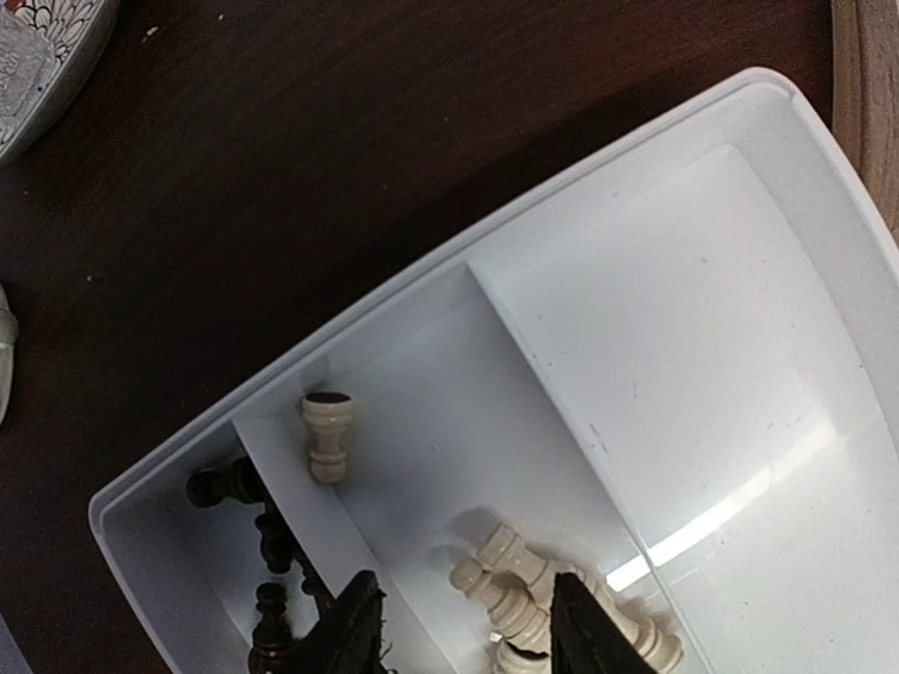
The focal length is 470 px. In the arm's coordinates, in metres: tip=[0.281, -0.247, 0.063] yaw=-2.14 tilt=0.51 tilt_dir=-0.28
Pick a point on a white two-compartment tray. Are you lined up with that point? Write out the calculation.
White two-compartment tray: at (641, 371)
Spot straight below the gripper: (491, 531)
Offset right in the image ~ 0.045 m
Offset up in the image ~ 0.050 m
Image right, in the arm's axes = (cos(yaw), sin(yaw)) = (cos(-2.14), sin(-2.14)) = (-0.539, -0.842)
Image up, in the arm's axes = (-sin(yaw), cos(yaw)) = (0.842, -0.539)
Move = offset right * image right + offset up * image up = 0.045 * (-0.539, -0.842) + 0.050 * (0.842, -0.539) = (0.018, -0.065) m
New position = tip + move = (0.281, -0.247) + (0.018, -0.065) = (0.299, -0.312) m
Length of the move = sqrt(0.018**2 + (-0.065)**2) = 0.067 m
Lined up (within 0.02 m)? 0.067 >= 0.02, so no
